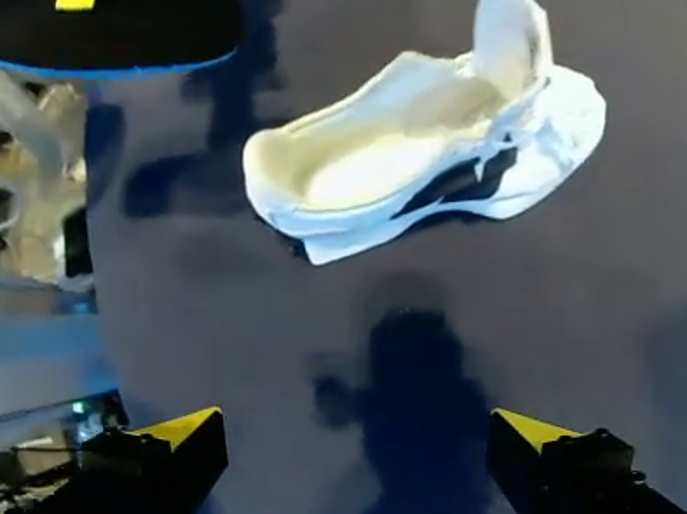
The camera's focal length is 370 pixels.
Question: How far back from the lens is the spot at pixel (422, 262)? Answer in mm. Leave out the unit.
Answer: 286

Question: How far back from the lens is the spot at pixel (225, 399)? Answer in mm. Leave out the unit.
Answer: 298

Question: How far back from the lens is the spot at pixel (363, 77)? Answer in mm. Leave out the unit.
Answer: 317

Question: How far back from the lens is the spot at pixel (114, 183)? Answer in mm. Leave out the unit.
Answer: 354

Question: How far back from the lens is the spot at pixel (375, 129)? Answer in mm. Leave out the unit.
Answer: 253

Question: How far back from the lens is the spot at pixel (600, 185)? Answer in mm. Leave out the unit.
Answer: 266

